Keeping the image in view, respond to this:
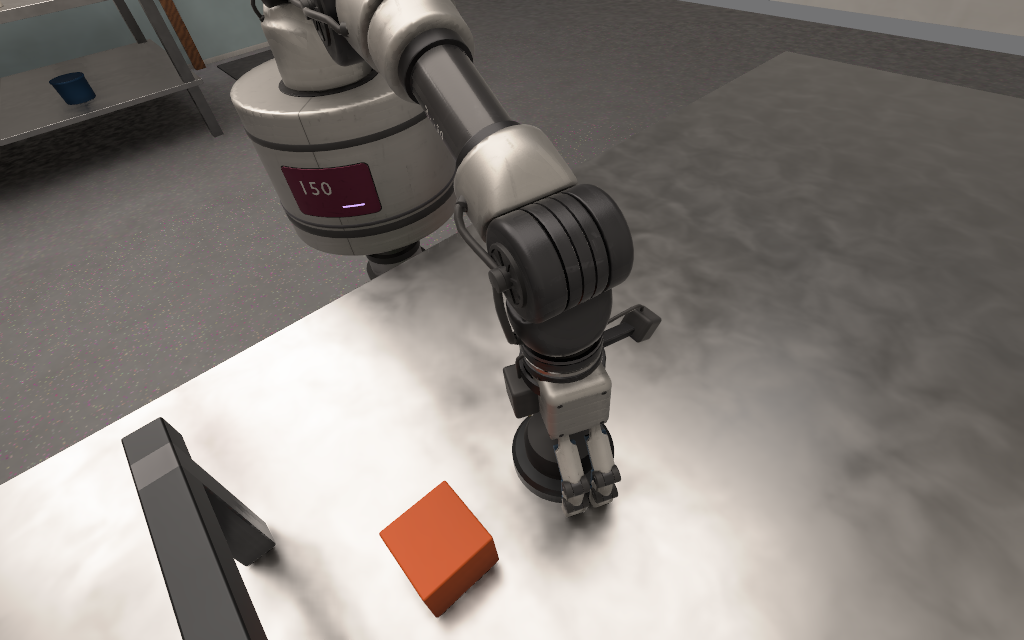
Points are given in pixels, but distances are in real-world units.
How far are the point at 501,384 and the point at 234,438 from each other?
0.31 metres

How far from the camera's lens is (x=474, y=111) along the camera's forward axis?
31.9 centimetres

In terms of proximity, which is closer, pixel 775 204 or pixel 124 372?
pixel 775 204

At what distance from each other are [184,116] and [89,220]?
138.0 centimetres

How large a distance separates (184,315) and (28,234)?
1.44 meters

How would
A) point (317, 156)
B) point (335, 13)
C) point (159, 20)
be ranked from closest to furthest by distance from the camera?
point (335, 13) < point (317, 156) < point (159, 20)

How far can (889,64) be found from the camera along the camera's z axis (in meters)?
3.27

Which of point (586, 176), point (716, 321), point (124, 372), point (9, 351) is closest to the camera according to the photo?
point (716, 321)

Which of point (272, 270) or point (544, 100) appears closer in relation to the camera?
point (272, 270)

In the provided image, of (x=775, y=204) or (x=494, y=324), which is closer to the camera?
(x=494, y=324)

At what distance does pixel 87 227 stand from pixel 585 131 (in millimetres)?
2868

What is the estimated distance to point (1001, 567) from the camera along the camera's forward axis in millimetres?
400

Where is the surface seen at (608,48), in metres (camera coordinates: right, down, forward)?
(0.788, -2.217, 3.931)

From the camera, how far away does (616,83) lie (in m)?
3.42

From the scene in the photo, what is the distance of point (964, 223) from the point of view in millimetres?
705

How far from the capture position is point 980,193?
751 millimetres

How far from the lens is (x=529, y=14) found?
4784mm

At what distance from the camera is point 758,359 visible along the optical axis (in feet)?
1.86

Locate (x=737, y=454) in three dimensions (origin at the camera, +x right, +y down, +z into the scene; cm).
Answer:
(22.8, 13.6, 48.7)

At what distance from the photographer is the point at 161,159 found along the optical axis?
315.7 centimetres

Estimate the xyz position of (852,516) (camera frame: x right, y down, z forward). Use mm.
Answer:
(309, 179, 437)

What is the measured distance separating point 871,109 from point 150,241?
3007 mm

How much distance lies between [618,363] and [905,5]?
5.06 metres
